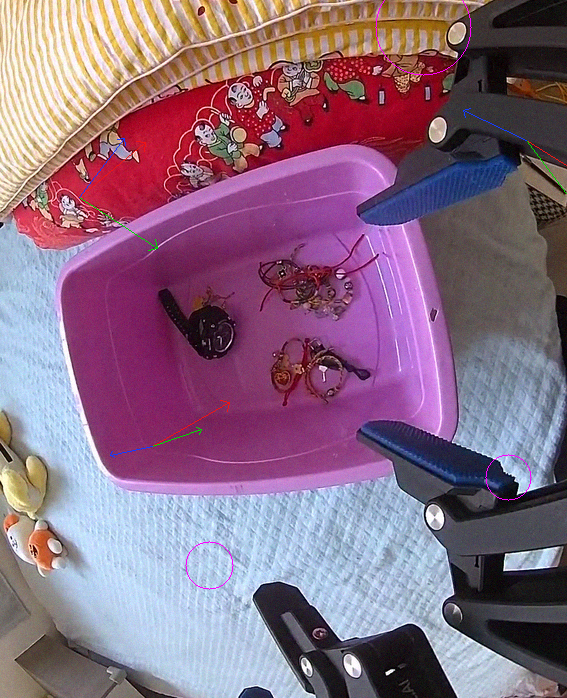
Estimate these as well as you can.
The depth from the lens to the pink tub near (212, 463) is 34 centimetres.
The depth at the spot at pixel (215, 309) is 45 centimetres.
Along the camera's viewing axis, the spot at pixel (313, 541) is 48 centimetres out.
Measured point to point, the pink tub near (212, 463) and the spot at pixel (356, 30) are 40 centimetres apart.
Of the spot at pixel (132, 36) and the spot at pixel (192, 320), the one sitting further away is the spot at pixel (192, 320).
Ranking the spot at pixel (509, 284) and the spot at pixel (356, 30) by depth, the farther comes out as the spot at pixel (509, 284).
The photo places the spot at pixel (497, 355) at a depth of 39 centimetres.
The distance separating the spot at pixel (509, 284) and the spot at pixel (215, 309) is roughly 37 centimetres.
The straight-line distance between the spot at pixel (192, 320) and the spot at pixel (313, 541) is 37 centimetres.
